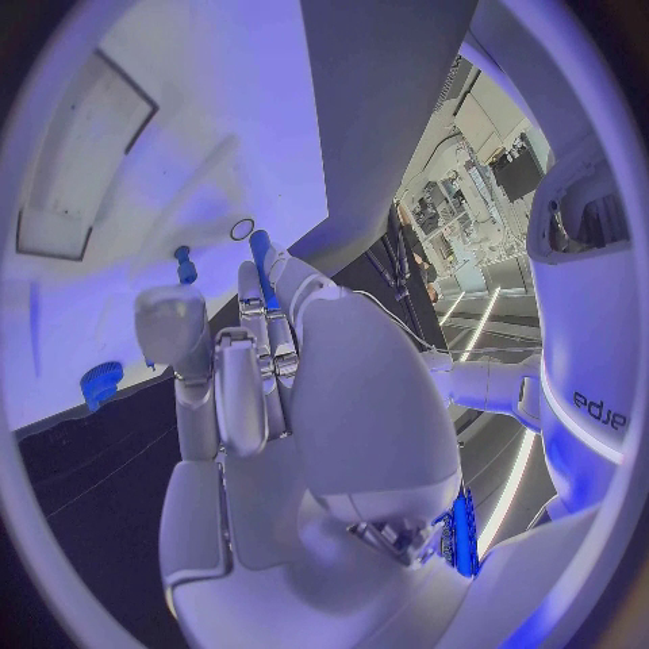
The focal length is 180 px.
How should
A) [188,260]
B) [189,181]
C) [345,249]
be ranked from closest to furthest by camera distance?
[189,181] → [188,260] → [345,249]

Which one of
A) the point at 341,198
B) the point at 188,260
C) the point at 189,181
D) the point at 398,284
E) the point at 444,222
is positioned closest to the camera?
the point at 189,181

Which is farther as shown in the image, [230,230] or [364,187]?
[364,187]

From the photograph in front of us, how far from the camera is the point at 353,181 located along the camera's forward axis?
0.19 metres

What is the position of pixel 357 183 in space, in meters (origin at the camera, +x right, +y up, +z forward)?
(0.050, 0.140, 0.200)

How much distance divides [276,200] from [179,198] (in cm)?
8.3

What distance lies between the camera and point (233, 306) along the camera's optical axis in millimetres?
287

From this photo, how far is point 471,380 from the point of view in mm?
324

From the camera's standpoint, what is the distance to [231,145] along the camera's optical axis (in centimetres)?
7.6

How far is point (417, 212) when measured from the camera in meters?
2.78

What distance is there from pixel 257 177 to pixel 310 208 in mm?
89

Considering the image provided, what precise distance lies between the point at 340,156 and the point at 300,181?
42mm

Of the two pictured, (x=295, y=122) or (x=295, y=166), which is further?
(x=295, y=166)

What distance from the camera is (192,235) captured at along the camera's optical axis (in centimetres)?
10.6

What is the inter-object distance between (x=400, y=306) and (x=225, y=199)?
0.68 metres

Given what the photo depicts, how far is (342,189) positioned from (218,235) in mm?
146

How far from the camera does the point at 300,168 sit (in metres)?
0.13

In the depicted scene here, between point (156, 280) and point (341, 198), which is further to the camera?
point (341, 198)

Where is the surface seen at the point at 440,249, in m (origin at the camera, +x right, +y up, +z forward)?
(2.382, 1.153, 2.985)

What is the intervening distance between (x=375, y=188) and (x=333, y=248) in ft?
0.47

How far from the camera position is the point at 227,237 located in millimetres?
135

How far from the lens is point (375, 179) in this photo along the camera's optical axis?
8.45 inches

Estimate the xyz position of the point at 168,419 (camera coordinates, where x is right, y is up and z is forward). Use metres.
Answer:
(-0.708, -0.367, 0.651)
